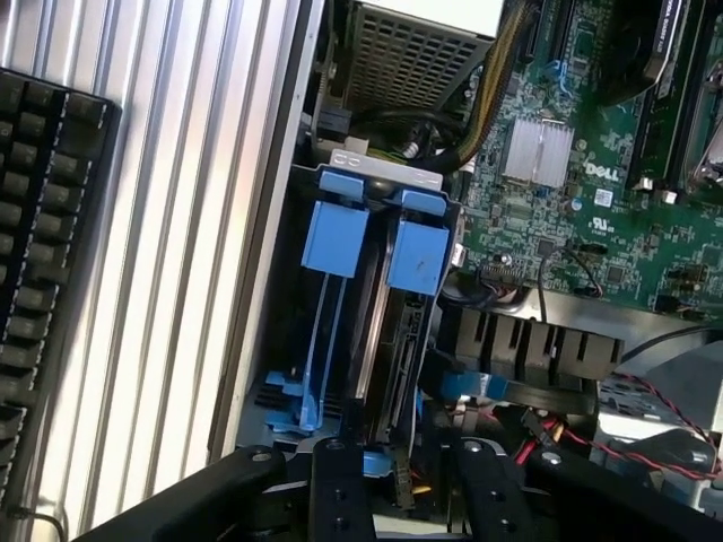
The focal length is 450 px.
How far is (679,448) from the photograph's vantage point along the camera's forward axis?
7.85 inches

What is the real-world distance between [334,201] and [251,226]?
169mm

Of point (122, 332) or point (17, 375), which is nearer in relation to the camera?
point (17, 375)

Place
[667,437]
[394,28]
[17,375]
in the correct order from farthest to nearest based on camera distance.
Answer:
[17,375] → [667,437] → [394,28]

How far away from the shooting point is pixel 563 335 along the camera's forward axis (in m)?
0.25

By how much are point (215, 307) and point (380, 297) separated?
0.19m

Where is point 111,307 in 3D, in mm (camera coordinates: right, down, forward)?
(-181, 23, 321)

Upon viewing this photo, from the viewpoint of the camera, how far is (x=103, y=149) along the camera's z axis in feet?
0.98

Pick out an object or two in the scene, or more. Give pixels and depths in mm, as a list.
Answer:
- disk (398, 340): 184 mm
- keyboard (44, 281): 287 mm

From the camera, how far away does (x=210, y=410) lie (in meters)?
0.34

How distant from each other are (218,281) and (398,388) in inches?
7.66

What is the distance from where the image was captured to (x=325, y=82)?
0.18 meters

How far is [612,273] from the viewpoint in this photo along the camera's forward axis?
330 millimetres

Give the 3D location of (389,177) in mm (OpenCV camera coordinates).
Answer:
(11, -38, 172)

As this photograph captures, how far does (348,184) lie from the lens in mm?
169

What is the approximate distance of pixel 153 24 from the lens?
31.2 centimetres

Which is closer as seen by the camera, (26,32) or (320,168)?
(320,168)

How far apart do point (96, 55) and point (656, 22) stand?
0.36 meters
